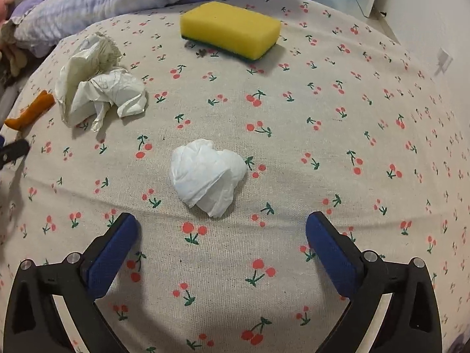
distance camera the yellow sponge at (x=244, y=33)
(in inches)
I'd estimate 5.8 inches.
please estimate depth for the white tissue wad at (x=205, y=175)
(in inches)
Maybe 3.9 inches.
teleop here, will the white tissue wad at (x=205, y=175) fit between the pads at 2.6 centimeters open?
No
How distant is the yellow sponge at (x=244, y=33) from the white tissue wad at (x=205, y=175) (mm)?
126 millimeters
